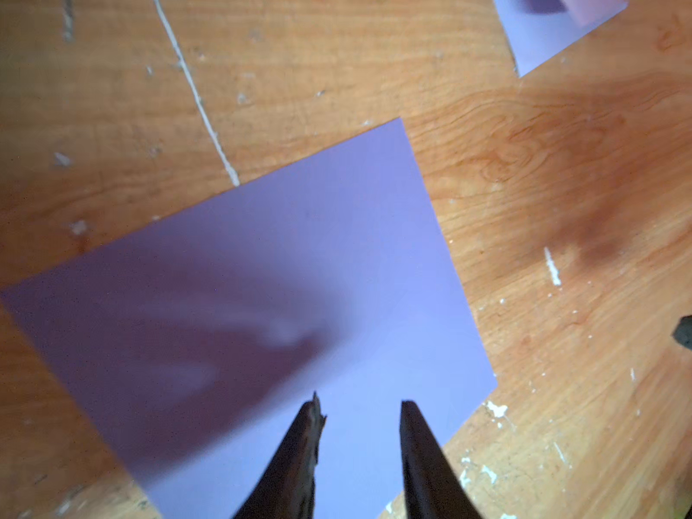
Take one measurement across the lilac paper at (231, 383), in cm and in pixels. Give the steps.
Physical size ≈ 15.2 cm
Edge pixels: (104, 438), (460, 285)
Apparent size = √((460 - 104)² + (438 - 285)²) = 387 px
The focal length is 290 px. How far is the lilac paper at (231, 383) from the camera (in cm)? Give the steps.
Depth = focal length × physical size / apparent size = 290 × 15.2 / 387 = 11.4 cm
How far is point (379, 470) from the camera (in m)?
0.13
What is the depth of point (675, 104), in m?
0.27
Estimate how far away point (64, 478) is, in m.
0.09
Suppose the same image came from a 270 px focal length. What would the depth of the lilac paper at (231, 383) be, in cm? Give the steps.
Depth = focal length × physical size / apparent size = 270 × 15.2 / 387 = 10.6 cm
